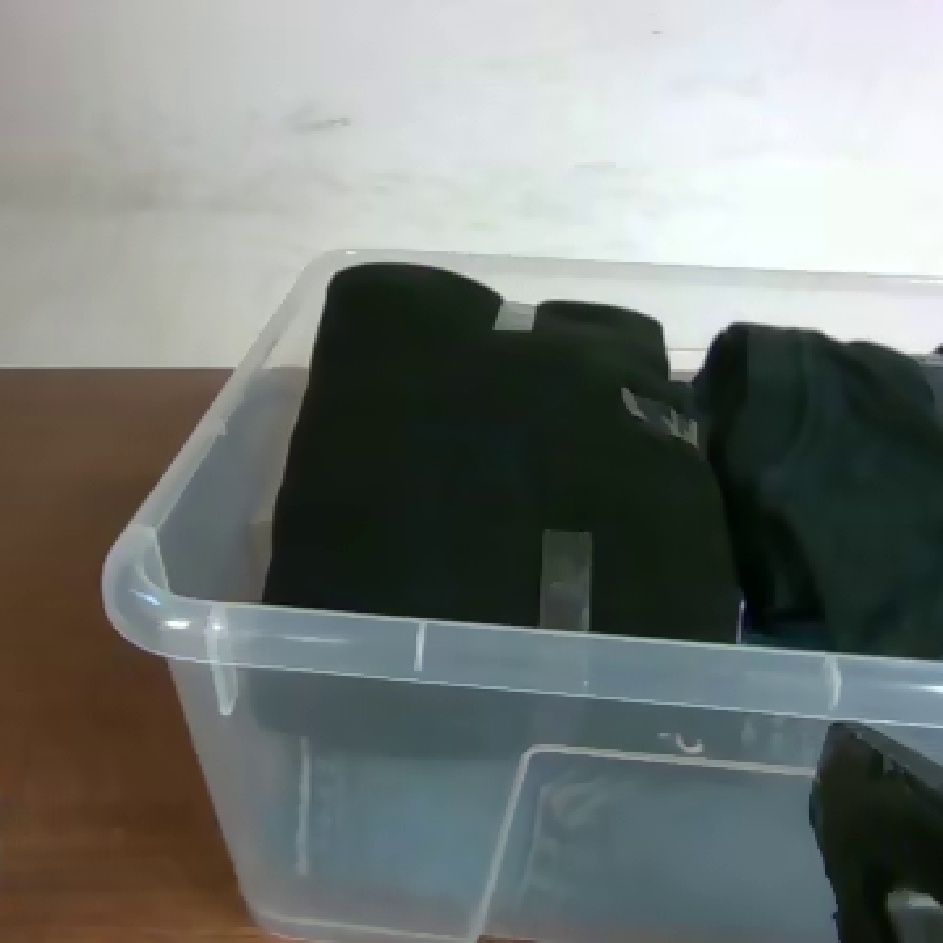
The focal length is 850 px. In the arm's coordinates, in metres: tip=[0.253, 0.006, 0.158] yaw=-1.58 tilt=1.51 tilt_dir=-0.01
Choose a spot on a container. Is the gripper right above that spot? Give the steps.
Container: pixel (530, 784)
Spot straight below the gripper: below the image
Offset right in the image ≈ 0.033 m
Offset up in the image ≈ 0.078 m
Image right, in the arm's axes = (cos(yaw), sin(yaw)) = (cos(-1.58), sin(-1.58)) = (-0.009, -1.000)
Image up, in the arm's axes = (-sin(yaw), cos(yaw)) = (1.000, -0.009)
Move = offset right × image right + offset up × image up = 0.033 × (-0.009, -1.000) + 0.078 × (1.000, -0.009) = (0.078, -0.034) m
New position = tip + move = (0.253, 0.006) + (0.078, -0.034) = (0.331, -0.028) m
Distance to move = √(0.078² + (-0.034)²) = 0.085 m
Lined up (within 0.02 m)? 0.085 ≥ 0.02, so no
